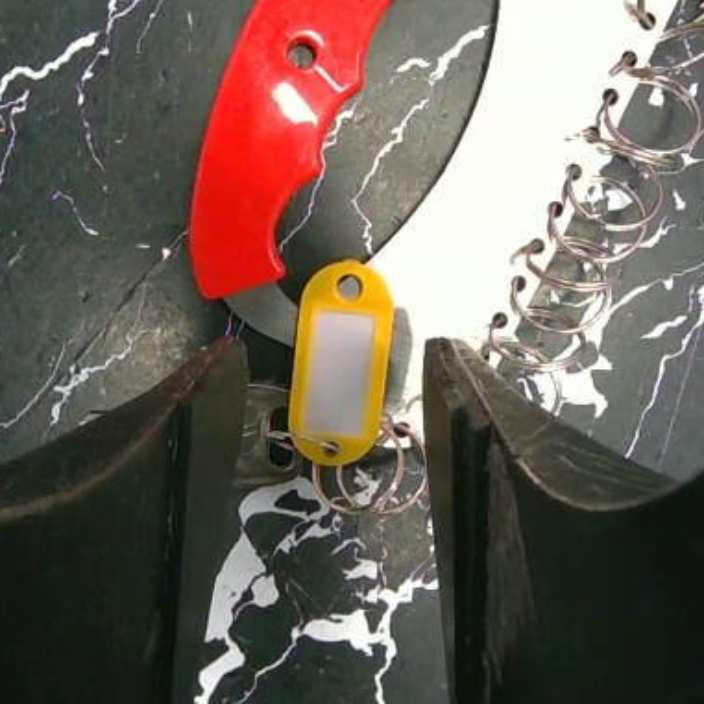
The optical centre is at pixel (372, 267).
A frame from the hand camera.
Relative to the camera, what is the 3D location of the yellow key tag? Give three values in cm along the axes x right, y down, z forward.
=> [-0.6, 1.1, 16.3]
